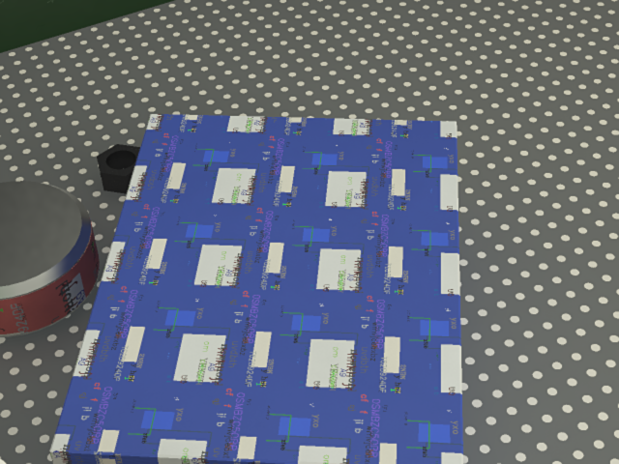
How far does the camera sit from the nut at pixel 117,167? Reply in plain English.
Answer: From where the picture was taken, the nut at pixel 117,167 is about 0.646 metres away.
Would you say the spot at pixel 147,277 is behind the spot at pixel 257,450, depth-wise, from the camera's view? (Y/N)
Answer: Y
Using depth, how far is the nut at pixel 117,167 from the spot at pixel 617,377? Reply in plain English.
Answer: The estimated distance from the spot at pixel 617,377 to the nut at pixel 117,167 is 0.299 metres.
camera to the spot at pixel 188,230 distance pls
Reply in plain English.
Answer: Along the camera's viewing axis, the spot at pixel 188,230 is 0.517 metres out.
depth from camera for the spot at pixel 194,323
Reply in plain English.
Answer: The depth of the spot at pixel 194,323 is 0.475 metres.
What's the depth of the spot at pixel 617,377 in this frame? Reply in plain English.
Answer: The spot at pixel 617,377 has a depth from the camera of 0.527 metres.
Find the depth of the spot at pixel 289,105. Reply in plain English.
Answer: The spot at pixel 289,105 has a depth from the camera of 0.686 metres.
Is the camera more than 1 metre away from the spot at pixel 431,176? (Y/N)
Answer: N
